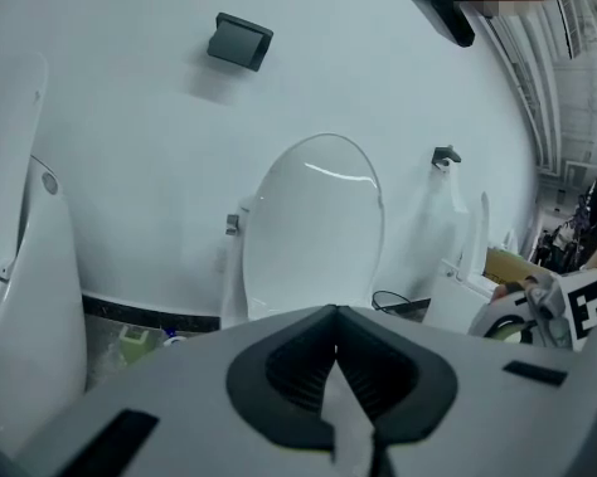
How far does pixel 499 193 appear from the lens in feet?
4.210

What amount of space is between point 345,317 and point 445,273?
113.4cm

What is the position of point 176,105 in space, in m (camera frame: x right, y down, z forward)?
(-0.387, -0.387, 0.460)

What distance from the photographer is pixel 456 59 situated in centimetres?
61.9

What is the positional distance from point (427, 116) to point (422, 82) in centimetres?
18.4

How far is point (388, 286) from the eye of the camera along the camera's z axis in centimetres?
104.8

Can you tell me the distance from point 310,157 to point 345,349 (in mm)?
372

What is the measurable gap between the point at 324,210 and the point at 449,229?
1212 millimetres

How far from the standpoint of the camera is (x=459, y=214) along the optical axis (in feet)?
3.572

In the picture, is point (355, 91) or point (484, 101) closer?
point (355, 91)

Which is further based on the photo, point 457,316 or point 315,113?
point 457,316

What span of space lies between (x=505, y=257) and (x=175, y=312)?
6.829ft

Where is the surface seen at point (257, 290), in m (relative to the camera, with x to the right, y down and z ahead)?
(-0.085, 0.107, 0.394)

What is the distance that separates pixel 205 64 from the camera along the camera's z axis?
16.95 inches

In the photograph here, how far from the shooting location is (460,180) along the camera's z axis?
38.23 inches

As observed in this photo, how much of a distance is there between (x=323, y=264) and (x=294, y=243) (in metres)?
0.091

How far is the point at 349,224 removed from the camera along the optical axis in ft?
1.484

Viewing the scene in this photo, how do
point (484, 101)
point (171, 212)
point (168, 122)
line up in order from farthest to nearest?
point (484, 101)
point (171, 212)
point (168, 122)

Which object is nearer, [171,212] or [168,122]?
[168,122]

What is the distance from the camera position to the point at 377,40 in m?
0.509

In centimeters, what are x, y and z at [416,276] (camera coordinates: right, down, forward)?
(77.8, 27.4, 112.3)

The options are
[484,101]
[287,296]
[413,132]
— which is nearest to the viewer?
[287,296]

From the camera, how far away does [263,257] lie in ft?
1.283
